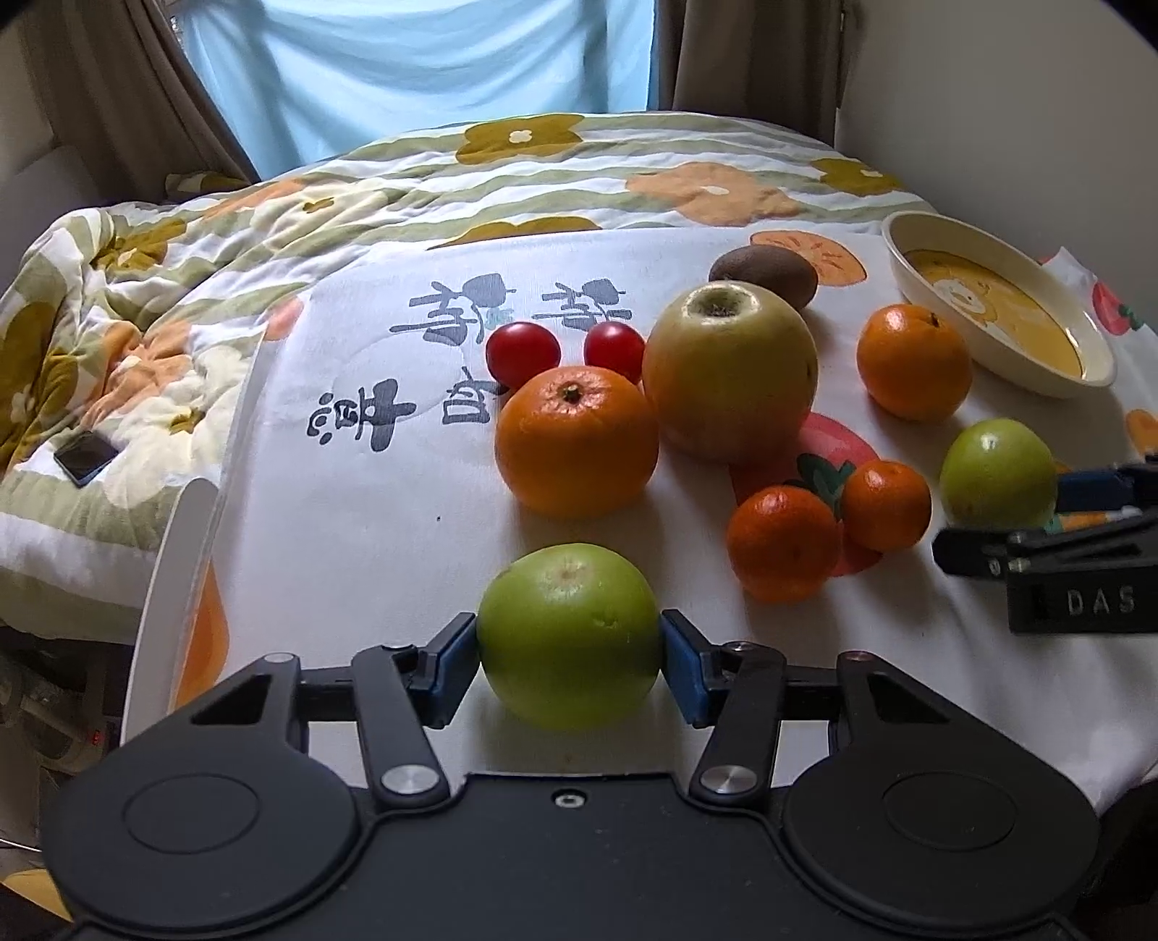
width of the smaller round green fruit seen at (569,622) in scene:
45 mm
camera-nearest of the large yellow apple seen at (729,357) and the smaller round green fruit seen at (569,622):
the smaller round green fruit
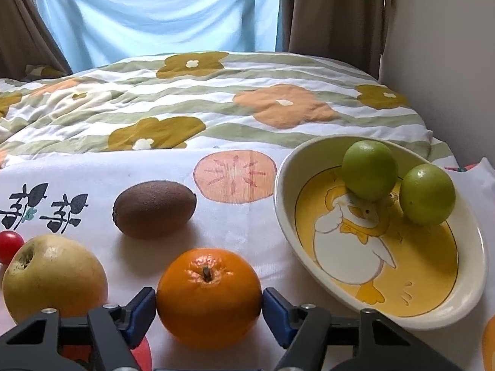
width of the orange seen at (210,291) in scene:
49 mm
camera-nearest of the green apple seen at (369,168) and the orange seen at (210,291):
the orange
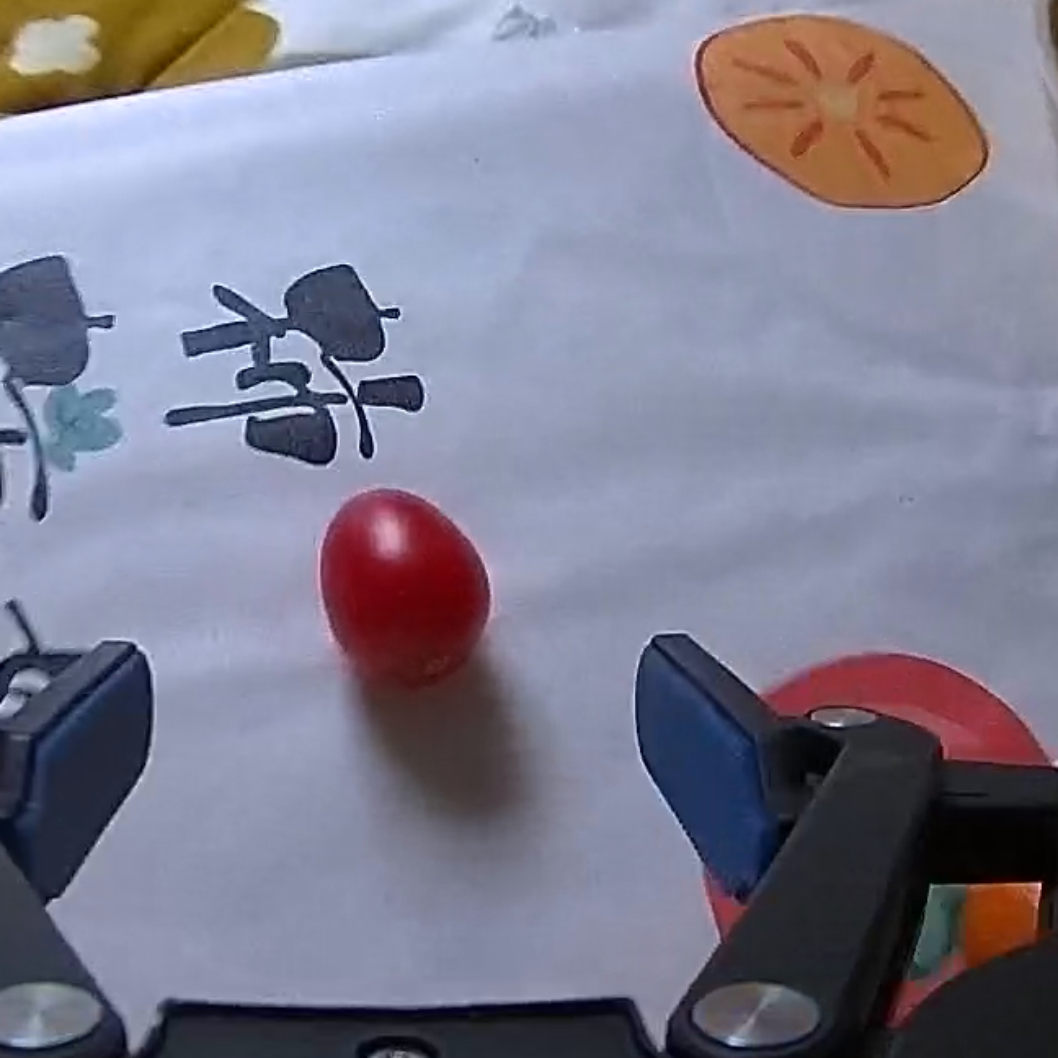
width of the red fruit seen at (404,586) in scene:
28 mm
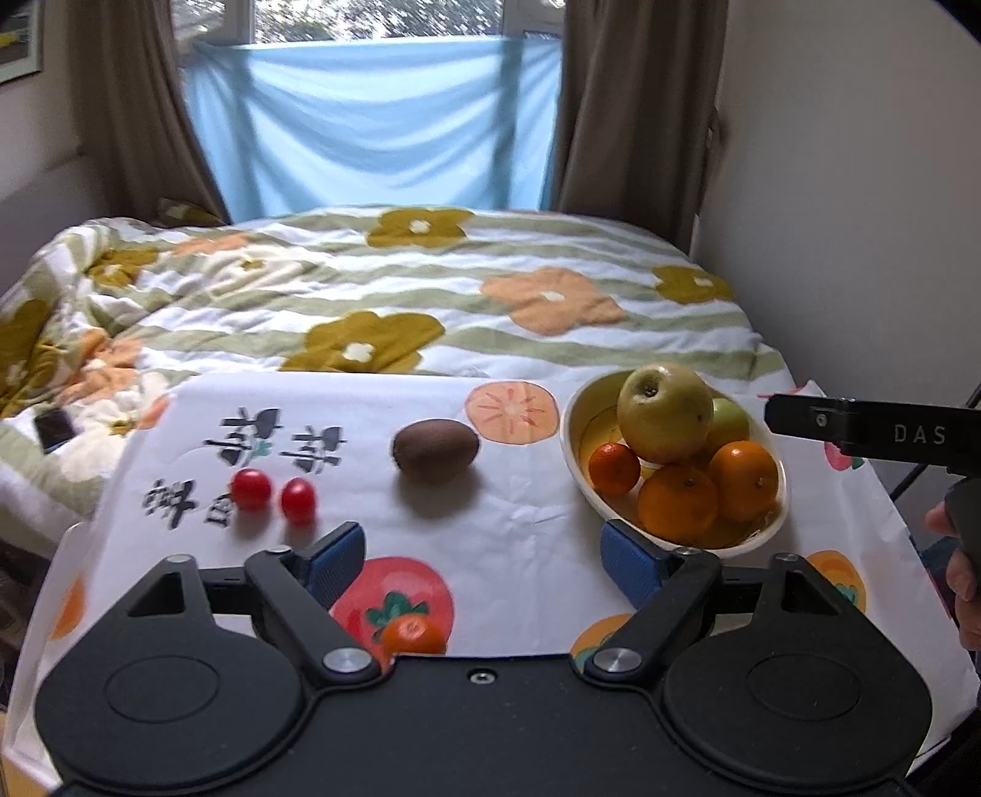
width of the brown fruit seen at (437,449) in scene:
63 mm
